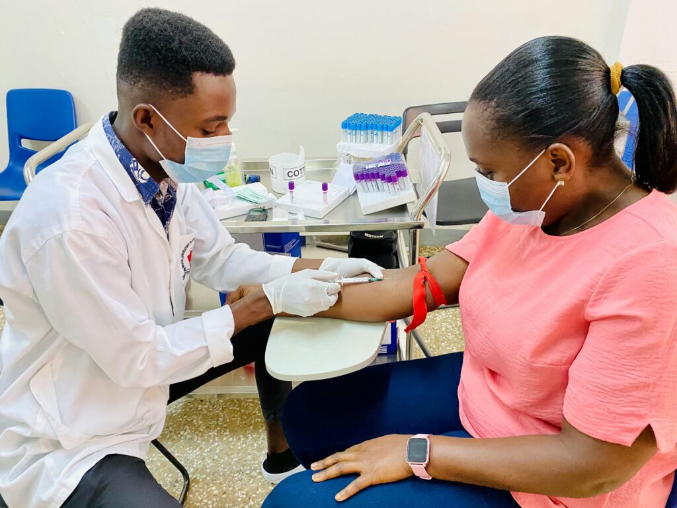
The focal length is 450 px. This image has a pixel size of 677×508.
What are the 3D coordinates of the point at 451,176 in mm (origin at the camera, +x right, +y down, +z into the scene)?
(690, -469, 2750)

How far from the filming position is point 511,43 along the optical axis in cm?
238

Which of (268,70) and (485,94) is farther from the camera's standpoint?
(268,70)

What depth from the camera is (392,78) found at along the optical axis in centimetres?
250

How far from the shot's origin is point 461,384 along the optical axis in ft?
3.40

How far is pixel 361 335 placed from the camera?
101 centimetres

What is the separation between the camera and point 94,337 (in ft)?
2.90

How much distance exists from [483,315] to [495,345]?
0.07 m

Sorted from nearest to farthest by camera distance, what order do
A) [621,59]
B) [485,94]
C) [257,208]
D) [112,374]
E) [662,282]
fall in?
[662,282] → [485,94] → [112,374] → [257,208] → [621,59]

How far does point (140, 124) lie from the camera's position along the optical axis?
934 mm

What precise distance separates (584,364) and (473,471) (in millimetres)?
276

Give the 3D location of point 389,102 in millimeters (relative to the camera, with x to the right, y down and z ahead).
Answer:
(290, -859, 2559)

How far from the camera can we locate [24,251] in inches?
32.9

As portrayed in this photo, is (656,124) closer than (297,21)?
Yes

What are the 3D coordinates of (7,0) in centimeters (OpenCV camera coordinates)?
(-181, -138, 247)

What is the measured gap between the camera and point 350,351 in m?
0.95

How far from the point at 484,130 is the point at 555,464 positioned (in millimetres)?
560

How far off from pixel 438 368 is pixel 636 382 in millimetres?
547

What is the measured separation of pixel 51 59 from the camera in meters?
2.59

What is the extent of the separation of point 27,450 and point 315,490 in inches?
23.8

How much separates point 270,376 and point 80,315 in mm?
649

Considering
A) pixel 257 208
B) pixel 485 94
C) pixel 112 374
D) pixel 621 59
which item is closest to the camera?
pixel 485 94

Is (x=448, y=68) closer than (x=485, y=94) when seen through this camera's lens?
No
